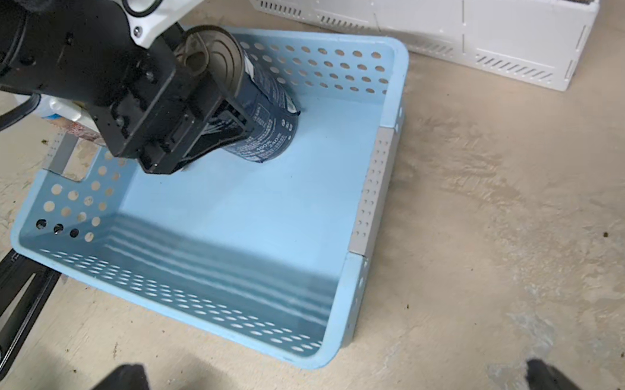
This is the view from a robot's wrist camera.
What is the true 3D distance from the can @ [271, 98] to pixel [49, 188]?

The distance is about 20.9 cm.

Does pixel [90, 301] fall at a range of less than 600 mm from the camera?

yes

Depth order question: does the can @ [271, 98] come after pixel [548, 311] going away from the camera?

yes

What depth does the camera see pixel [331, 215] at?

Its depth is about 34.9 cm.

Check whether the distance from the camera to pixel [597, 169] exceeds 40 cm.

no

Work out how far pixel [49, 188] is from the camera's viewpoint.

Roughly 36.5 cm.

